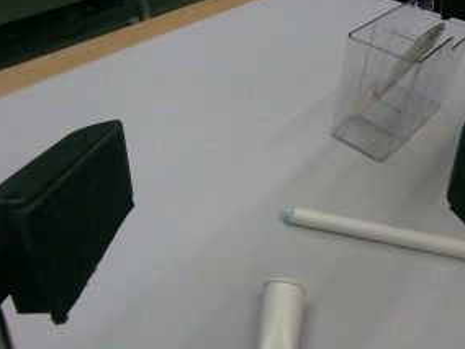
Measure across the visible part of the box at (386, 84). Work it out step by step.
Actual span ≈ 16.5 cm
Edge pixels: (351, 146), (433, 3)
Span in pixels = √((433 - 351)² + (146 - 3)²) = 165 px
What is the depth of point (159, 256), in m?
0.25
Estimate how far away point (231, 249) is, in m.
0.26
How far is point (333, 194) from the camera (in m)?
0.29
